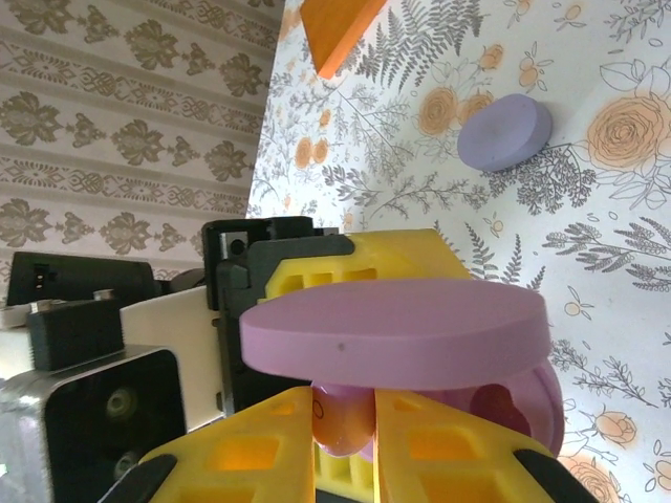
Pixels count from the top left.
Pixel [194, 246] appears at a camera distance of 702 millimetres.
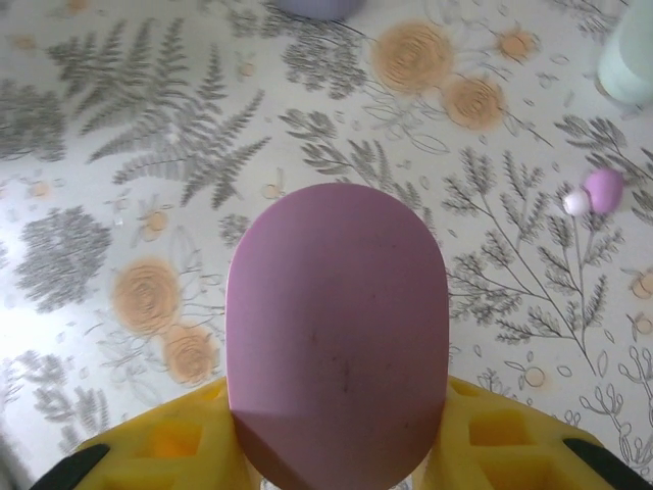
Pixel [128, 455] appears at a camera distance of 60 millimetres.
